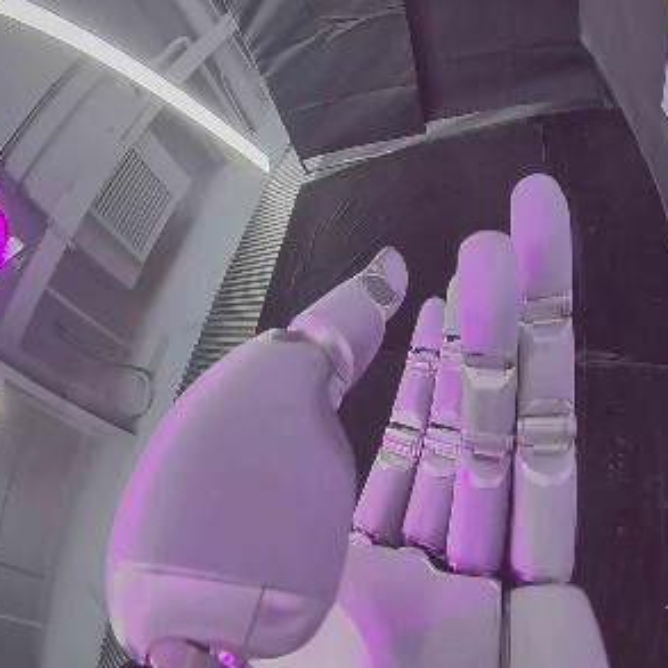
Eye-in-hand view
Question: How far does the camera sit from point (144, 220)? Use meters. Just the number.
Answer: 1.60

Question: What's the camera depth reading for point (117, 288)? Use meters. Just the number.
Answer: 1.49

Question: How far is point (181, 334) from me, looking through this camera? Use meters. Just the number.
Answer: 1.56

Question: Identify whichever of point (270, 53) and point (413, 33) lies farther from the camera.
Answer: point (270, 53)

Question: How far are point (413, 33) and point (117, 288) from each other? Use meters. Just the number.
Answer: 1.74

Question: Say whether point (181, 167) sits closer to the lens than point (121, 359) does. Yes or no?
Answer: no

